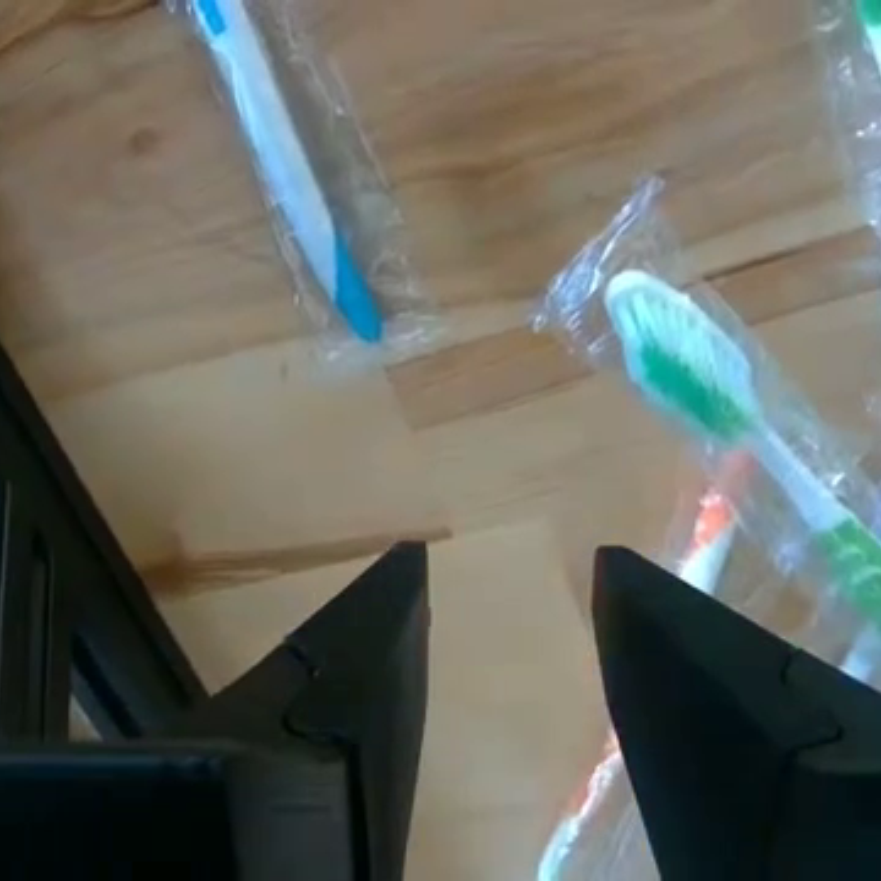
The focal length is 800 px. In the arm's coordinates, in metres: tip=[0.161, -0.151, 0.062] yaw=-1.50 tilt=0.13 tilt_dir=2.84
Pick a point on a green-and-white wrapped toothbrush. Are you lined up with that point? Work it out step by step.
Green-and-white wrapped toothbrush: at (794, 500)
Going straight down, the gripper lands at: (495, 398)
Error right in the picture ≈ 0.058 m
Error up in the picture ≈ -0.012 m
Picture right, in the arm's axes = (cos(yaw), sin(yaw)) = (cos(-1.50), sin(-1.50)) = (0.071, -0.997)
Picture up, in the arm's axes = (-sin(yaw), cos(yaw)) = (0.997, 0.071)
Move = error right × picture right + error up × picture up = 0.058 × (0.071, -0.997) + (-0.012) × (0.997, 0.071) = (-0.008, -0.059) m
Goal = tip + move = (0.161, -0.151) + (-0.008, -0.059) = (0.153, -0.210) m
Distance to move = √((-0.008)² + (-0.059)²) = 0.060 m
Lined up (within 0.02 m)? 0.060 ≥ 0.02, so no
